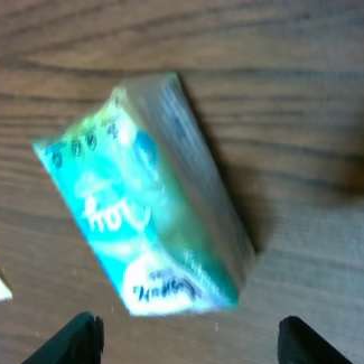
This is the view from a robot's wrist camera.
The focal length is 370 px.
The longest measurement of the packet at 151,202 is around 7.0 centimeters.
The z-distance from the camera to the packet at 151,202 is 10.4 centimeters.
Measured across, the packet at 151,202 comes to 4.9 centimeters.
